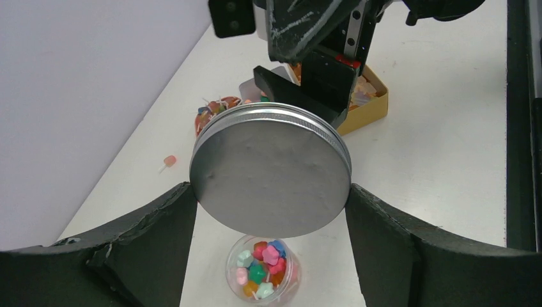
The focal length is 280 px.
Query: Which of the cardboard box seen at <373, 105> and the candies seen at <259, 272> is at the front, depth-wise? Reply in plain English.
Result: Between the cardboard box seen at <373, 105> and the candies seen at <259, 272>, the lens is nearest to the candies.
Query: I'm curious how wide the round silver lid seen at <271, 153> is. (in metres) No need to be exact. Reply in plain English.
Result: From the image, the width of the round silver lid seen at <271, 153> is estimated at 0.08 metres.
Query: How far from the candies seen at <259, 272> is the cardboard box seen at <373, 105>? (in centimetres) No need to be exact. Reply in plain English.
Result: Straight-line distance, the cardboard box seen at <373, 105> to the candies seen at <259, 272>: 30 centimetres.
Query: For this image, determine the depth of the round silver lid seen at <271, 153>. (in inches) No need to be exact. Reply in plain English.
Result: The range from the camera to the round silver lid seen at <271, 153> is 5 inches.
